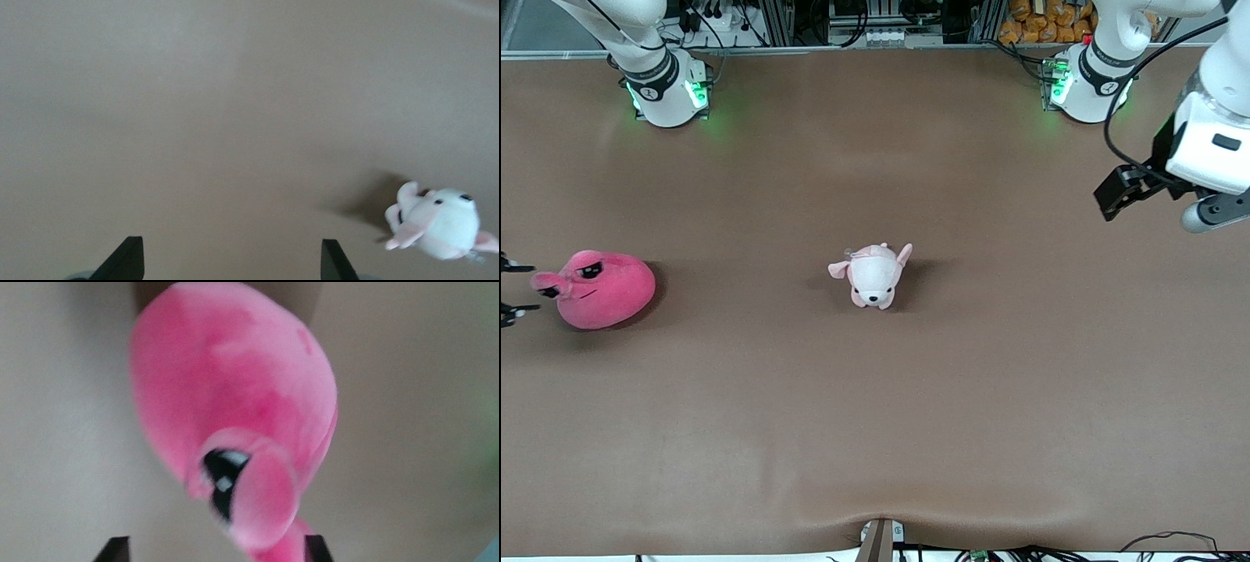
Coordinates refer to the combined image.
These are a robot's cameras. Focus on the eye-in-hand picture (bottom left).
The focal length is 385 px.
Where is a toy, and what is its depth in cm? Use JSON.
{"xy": [235, 417], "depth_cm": 19.4}
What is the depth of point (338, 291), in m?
0.346
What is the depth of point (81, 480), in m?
0.406
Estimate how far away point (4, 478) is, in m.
0.375
